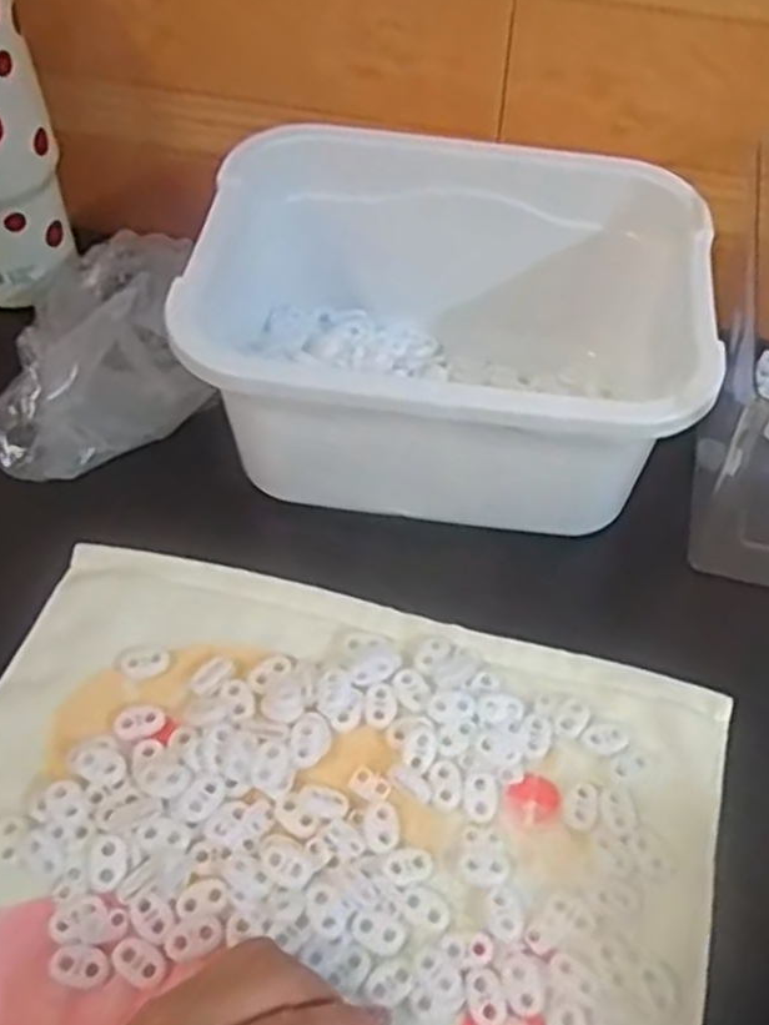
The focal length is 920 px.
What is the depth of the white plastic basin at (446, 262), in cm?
48.8
